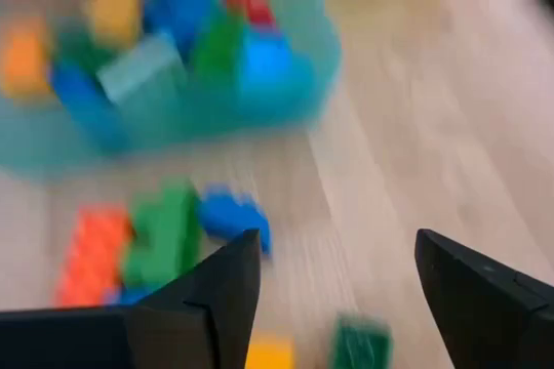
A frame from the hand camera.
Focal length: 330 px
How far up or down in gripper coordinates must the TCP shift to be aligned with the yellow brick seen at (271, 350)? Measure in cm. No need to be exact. 8 centimeters down
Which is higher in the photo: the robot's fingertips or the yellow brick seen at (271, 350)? The robot's fingertips
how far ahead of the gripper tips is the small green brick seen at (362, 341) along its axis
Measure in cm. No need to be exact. 4 centimeters
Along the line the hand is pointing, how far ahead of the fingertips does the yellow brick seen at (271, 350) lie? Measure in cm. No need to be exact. 3 centimeters
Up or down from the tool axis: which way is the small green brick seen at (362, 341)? Down
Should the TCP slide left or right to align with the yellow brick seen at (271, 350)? Left
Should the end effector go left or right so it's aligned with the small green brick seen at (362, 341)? Right
